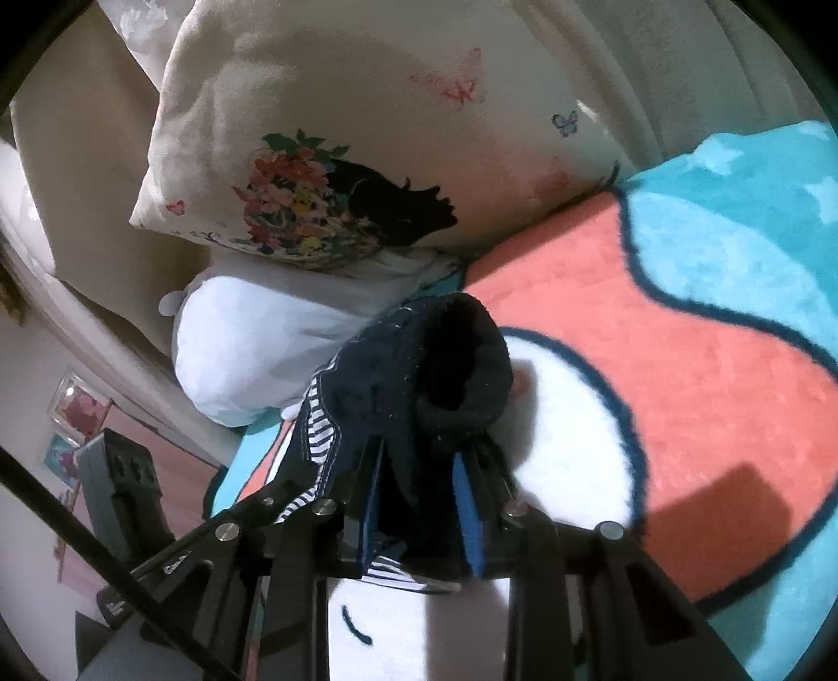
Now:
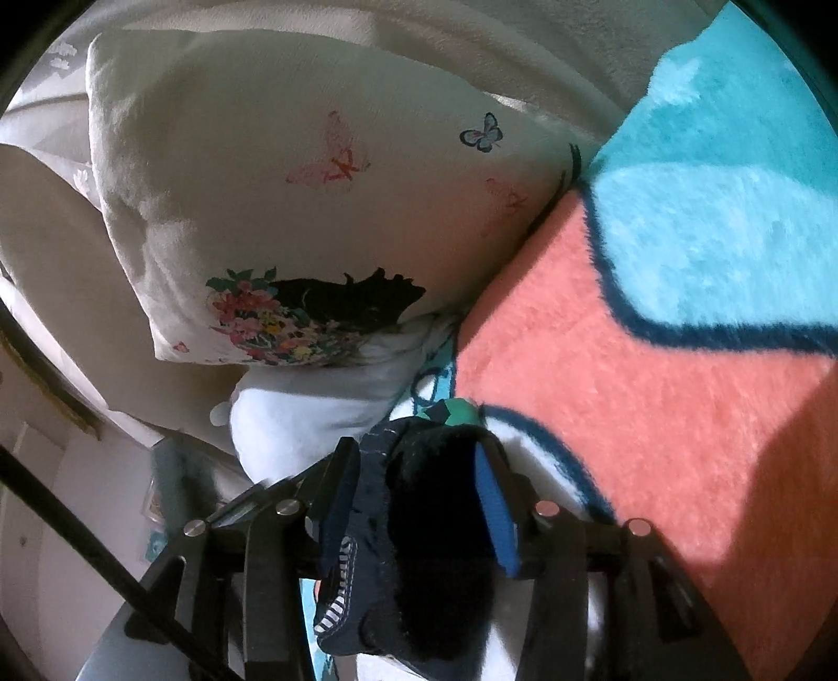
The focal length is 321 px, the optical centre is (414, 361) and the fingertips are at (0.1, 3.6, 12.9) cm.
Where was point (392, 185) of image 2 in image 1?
[489, 125]
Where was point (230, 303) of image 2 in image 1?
[276, 165]
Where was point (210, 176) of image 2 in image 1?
[344, 38]
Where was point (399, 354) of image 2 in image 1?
[395, 276]
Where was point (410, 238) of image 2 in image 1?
[477, 172]
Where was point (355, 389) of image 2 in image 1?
[340, 299]
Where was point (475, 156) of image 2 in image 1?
[555, 136]
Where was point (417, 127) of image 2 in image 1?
[528, 94]
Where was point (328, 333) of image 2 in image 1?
[352, 231]
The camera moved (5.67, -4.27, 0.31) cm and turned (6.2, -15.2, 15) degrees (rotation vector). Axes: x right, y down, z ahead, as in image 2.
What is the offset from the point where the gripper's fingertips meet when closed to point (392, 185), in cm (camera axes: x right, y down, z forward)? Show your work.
Same point in image 1: (489, 125)
Lens distortion: large, but it mostly cancels out here
With the camera's turn undone = (489, 125) rotated by (-6.2, 15.2, -15) degrees = (514, 138)
Parallax in x = 514 - 392 = 122 px
Pixels from centre = 514 - 414 = 100 px
Depth = (focal length × move right - pixels from centre × move ahead) / parallax = (321 × 5.67 - 100 × 0.31) / 122 = (1820.07 - 31) / 122 = 1789.07 / 122 = 14.7 cm
Right of the camera ≈ -1.2 cm
Down from the camera ≈ -9.0 cm
Offset = (right, down, depth) - fingertips = (-1.2, -9.0, 14.7) - (0.1, 3.6, 12.9) = (-1.3, -12.6, 1.8) cm
If I closed now, would that point be between the fingertips? no
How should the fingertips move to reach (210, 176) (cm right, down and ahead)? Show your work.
Same point in image 1: (344, 38)
Lens distortion: large, but it mostly cancels out here
With the camera's turn undone = (344, 38) rotated by (-6.2, 15.2, -15) degrees = (366, 128)
Parallax in x = 366 - 210 = 156 px
Pixels from centre = 366 - 414 = -48 px
Depth = (focal length × move right - pixels from centre × move ahead) / parallax = (321 × 5.67 - (-48) × 0.31) / 156 = (1820.07 - (-14.88)) / 156 = 1834.95 / 156 = 11.8 cm
Right of the camera ≈ -10.4 cm
Down from the camera ≈ -9.4 cm
Offset = (right, down, depth) - fingertips = (-10.4, -9.4, 11.8) - (0.1, 3.6, 12.9) = (-10.5, -13.0, -1.1) cm
If I closed now, would that point be between the fingertips? no
